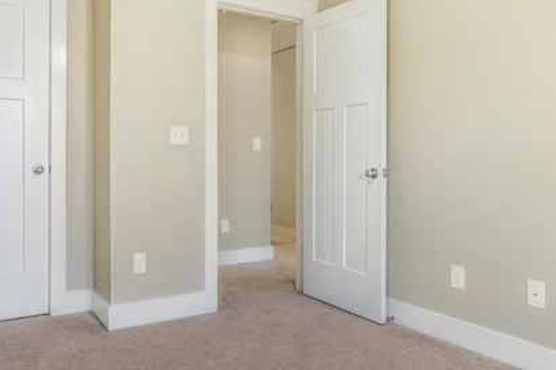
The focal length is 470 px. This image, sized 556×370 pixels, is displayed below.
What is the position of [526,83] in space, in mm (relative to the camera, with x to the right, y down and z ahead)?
(1153, -480, 2302)

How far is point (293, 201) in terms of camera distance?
18.9 feet

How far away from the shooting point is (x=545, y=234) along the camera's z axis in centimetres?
228

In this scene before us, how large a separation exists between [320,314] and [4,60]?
2.47 metres

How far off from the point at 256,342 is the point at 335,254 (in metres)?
0.88

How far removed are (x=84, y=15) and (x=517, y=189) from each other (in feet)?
8.72

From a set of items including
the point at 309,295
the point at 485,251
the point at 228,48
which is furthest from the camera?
the point at 228,48

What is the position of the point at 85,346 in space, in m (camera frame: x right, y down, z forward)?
(-1.01, 0.84, 2.38)

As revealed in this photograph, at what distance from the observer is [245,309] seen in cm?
307

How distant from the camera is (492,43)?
2.42m

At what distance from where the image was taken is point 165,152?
2806 mm

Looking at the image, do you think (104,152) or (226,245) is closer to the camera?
(104,152)

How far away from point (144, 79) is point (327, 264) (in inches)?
67.2

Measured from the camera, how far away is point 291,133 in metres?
5.74

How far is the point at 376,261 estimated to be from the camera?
2877mm

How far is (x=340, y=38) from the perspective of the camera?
3.02m

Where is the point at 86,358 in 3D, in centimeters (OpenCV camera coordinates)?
(-94, 85, 224)

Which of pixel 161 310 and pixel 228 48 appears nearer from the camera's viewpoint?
pixel 161 310

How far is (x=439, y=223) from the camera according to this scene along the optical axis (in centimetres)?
271

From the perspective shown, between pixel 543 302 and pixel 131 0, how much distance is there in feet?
8.68

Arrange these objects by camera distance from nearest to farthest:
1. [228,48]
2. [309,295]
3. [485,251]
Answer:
[485,251] → [309,295] → [228,48]

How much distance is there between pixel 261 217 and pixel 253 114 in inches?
40.0

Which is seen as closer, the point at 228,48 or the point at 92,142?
the point at 92,142
